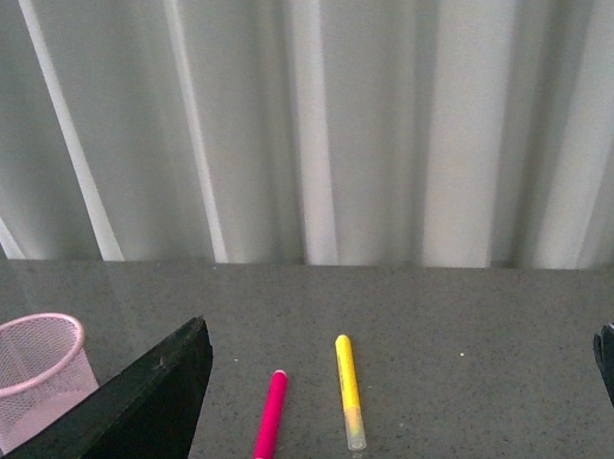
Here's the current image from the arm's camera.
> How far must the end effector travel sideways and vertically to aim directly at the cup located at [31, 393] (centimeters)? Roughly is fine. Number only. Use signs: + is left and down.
(+25, +21)
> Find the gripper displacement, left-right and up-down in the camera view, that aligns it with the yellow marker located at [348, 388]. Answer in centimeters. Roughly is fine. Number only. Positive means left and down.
(+2, +28)
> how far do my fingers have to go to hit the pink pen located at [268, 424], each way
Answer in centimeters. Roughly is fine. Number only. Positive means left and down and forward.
(+9, +29, +20)
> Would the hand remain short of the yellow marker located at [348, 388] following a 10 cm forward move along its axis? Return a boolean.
true
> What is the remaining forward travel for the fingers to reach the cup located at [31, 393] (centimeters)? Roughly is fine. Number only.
16
